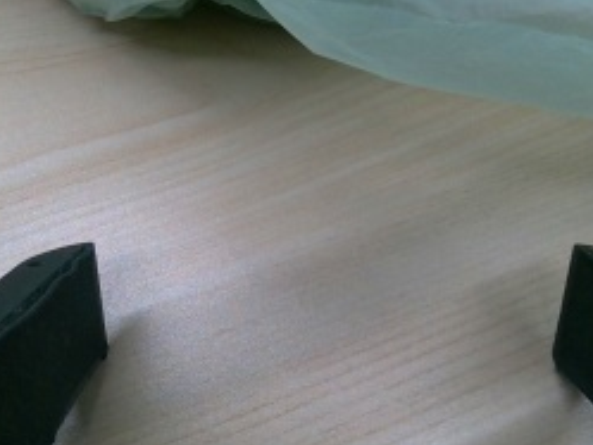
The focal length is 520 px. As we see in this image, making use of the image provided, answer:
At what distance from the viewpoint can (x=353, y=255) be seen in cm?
11.2

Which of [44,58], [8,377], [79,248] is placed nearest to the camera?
[8,377]

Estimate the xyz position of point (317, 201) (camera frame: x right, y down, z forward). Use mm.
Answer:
(5, -5, 119)

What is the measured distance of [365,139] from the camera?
0.417ft

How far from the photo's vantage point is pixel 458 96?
0.134 m

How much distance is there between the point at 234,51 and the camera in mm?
141

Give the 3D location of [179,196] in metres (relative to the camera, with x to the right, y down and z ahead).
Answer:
(-0.027, -0.006, 0.119)

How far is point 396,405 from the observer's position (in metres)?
0.097

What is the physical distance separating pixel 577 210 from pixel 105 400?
10.9 centimetres

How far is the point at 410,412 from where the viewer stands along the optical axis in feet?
0.317

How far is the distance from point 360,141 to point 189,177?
4.2 cm

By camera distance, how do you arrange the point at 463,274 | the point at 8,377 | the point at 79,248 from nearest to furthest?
the point at 8,377, the point at 79,248, the point at 463,274

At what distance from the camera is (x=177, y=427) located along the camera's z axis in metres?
0.094

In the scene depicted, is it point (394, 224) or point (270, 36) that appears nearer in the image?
point (394, 224)

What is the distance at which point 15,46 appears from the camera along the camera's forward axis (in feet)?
0.462

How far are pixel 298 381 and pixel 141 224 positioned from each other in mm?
49

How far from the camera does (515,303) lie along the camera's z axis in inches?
4.24

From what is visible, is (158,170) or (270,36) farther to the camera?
(270,36)

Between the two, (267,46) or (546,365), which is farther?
(267,46)

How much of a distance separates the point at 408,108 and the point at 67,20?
3.85 inches

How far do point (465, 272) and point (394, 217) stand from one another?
0.064 feet

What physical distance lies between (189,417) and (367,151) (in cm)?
7.2

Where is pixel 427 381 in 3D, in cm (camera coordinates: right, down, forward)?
(2.5, 3.1, 9.9)
